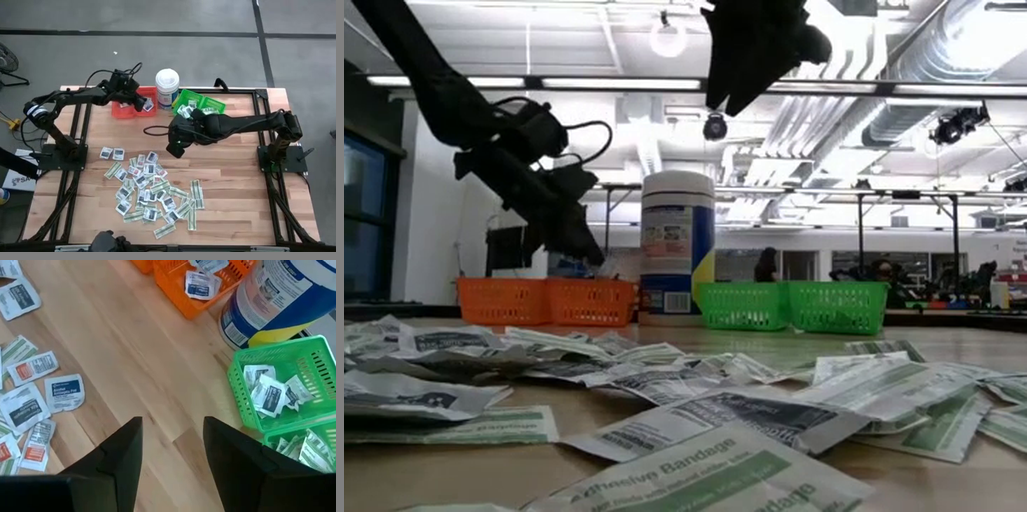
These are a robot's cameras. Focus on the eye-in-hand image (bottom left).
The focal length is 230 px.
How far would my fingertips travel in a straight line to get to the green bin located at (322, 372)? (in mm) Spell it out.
Three hundred thirty-seven millimetres.
